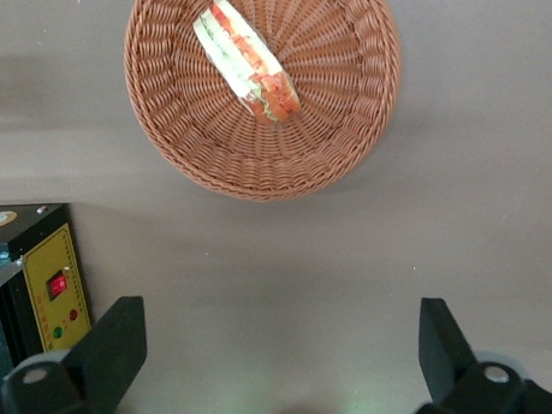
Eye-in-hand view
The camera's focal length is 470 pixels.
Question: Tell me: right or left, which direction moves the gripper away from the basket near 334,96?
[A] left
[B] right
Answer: A

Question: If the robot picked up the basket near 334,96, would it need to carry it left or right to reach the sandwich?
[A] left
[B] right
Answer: A

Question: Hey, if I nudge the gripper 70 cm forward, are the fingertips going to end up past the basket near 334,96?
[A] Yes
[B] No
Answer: A

